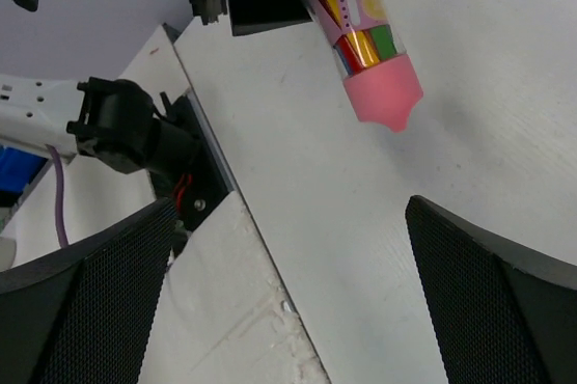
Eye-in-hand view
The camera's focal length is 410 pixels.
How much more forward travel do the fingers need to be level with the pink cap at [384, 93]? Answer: 3.4 in
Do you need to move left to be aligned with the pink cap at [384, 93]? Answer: no
